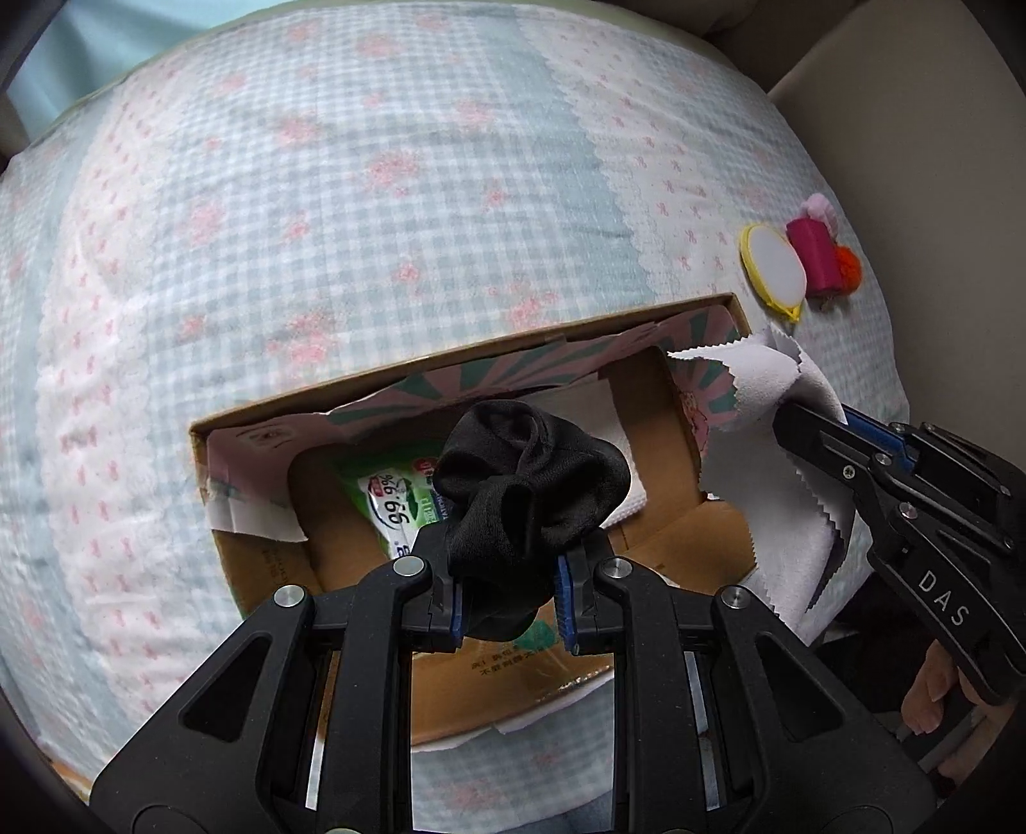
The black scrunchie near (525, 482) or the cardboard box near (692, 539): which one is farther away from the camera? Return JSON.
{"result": "cardboard box"}
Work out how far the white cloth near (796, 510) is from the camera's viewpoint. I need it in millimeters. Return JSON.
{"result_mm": 123}
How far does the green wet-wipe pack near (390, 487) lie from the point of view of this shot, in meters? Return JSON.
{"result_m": 0.206}
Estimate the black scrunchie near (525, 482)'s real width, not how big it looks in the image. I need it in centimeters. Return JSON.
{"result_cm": 3.7}
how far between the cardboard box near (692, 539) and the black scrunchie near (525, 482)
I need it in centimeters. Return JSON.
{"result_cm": 21.4}
